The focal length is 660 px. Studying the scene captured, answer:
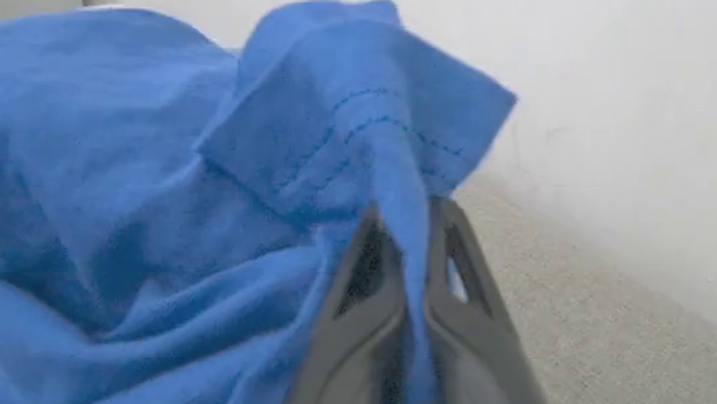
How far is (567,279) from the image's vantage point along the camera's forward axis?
0.39 meters

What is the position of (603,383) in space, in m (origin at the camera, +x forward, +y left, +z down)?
(0.337, -0.125, 0.093)

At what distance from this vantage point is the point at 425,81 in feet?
0.38

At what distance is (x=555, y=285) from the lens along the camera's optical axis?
38.9 cm

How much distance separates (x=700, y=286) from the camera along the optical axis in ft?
1.74

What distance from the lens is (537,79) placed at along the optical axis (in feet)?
1.77

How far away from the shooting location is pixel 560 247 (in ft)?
1.37

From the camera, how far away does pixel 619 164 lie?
527 mm

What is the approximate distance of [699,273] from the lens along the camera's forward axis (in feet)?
1.73

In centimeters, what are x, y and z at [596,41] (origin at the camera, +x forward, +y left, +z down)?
(48.2, -18.2, -12.2)

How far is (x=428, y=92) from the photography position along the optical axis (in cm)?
11.7
